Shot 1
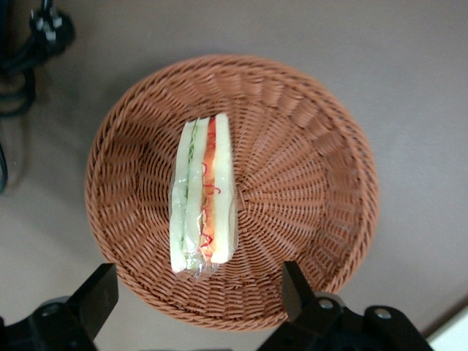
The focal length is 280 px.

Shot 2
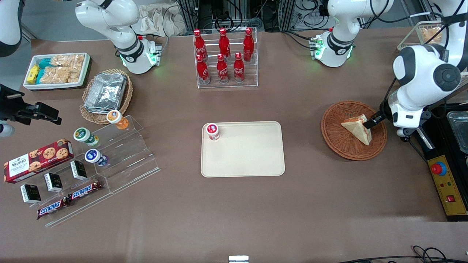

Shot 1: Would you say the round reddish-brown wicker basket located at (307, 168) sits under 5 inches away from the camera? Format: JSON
{"answer": false}

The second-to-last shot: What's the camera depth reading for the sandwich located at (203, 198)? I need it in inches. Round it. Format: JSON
{"answer_in": 9}

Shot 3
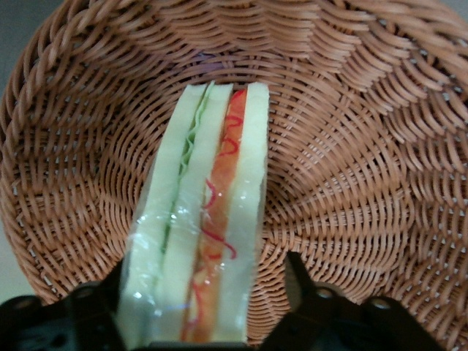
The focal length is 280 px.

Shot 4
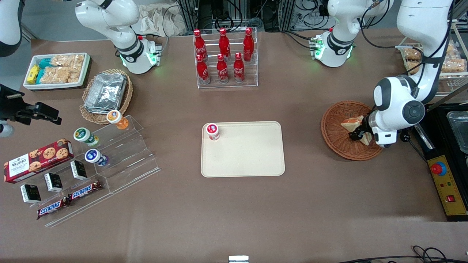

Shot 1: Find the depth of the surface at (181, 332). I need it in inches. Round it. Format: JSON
{"answer_in": 16}

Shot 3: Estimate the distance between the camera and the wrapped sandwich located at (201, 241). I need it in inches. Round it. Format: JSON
{"answer_in": 4}

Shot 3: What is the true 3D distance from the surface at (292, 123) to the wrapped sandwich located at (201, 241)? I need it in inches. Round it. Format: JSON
{"answer_in": 4}

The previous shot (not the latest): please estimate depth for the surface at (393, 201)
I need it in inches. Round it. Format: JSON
{"answer_in": 7}

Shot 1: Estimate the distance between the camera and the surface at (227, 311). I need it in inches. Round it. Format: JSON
{"answer_in": 13}

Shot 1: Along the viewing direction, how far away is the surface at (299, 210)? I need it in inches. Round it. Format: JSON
{"answer_in": 13}

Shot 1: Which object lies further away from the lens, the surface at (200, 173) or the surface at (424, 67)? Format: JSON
{"answer": "surface at (424, 67)"}

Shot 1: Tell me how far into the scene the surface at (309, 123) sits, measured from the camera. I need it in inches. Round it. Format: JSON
{"answer_in": 11}

